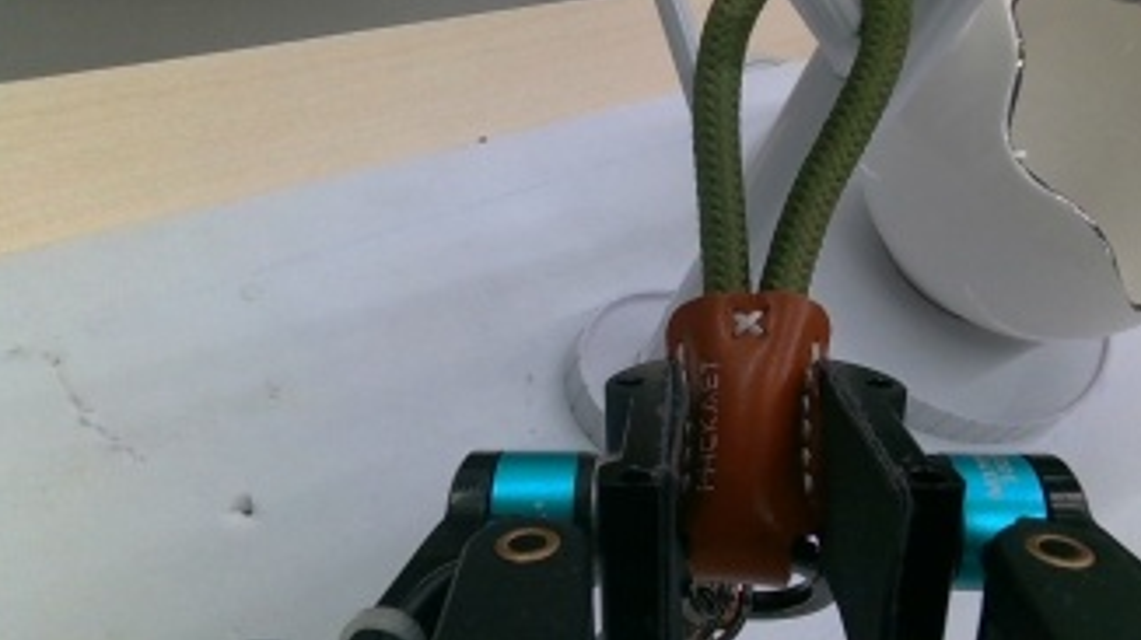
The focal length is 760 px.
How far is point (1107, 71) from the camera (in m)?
0.283
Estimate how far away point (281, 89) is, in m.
0.276
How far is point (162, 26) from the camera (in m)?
1.021
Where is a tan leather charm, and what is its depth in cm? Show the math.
Position in the image: (743, 340)
Endpoints: (747, 295), (747, 582)
Size in pixels = 582 - 295 = 287 px
Physical size: about 4.0 cm
Distance = focal length * physical size / size in pixels = 760 * 4.0 / 287 = 10.6 cm
